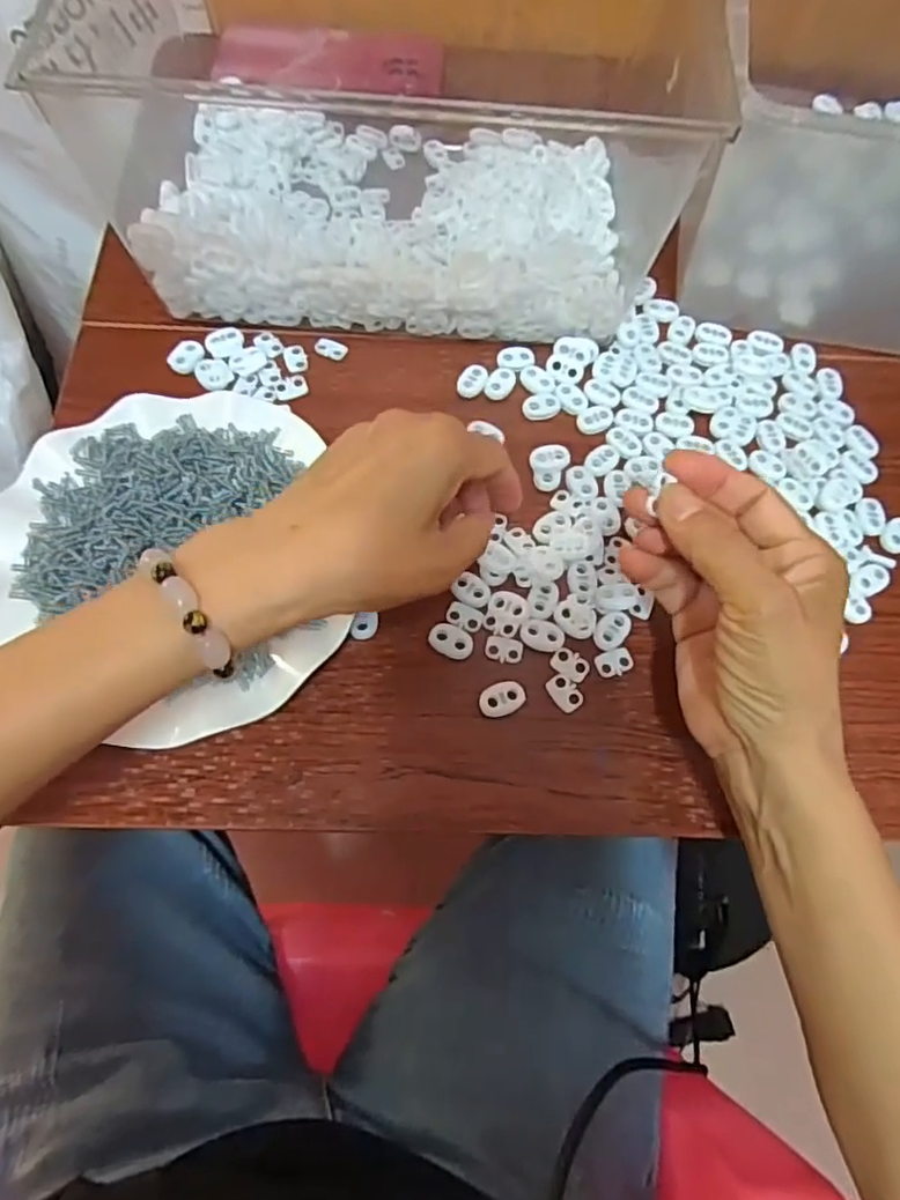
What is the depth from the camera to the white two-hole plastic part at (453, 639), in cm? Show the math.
Opposite edges: (430, 631), (472, 652)
Physical size across the line of sight ≈ 2.4 cm
Size in pixels = √((472 − 430)² + (652 − 631)²) = 47 px
Focal length ≈ 680 px
Depth = focal length × physical size / size in pixels = 680 × 2.4 / 47 = 34.7 cm
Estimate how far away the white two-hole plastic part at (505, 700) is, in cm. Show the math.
Opposite edges: (478, 700), (526, 700)
Physical size across the line of sight ≈ 2.4 cm
Size in pixels = 526 − 478 = 48 px
Depth = focal length × physical size / size in pixels = 680 × 2.4 / 48 = 34.0 cm
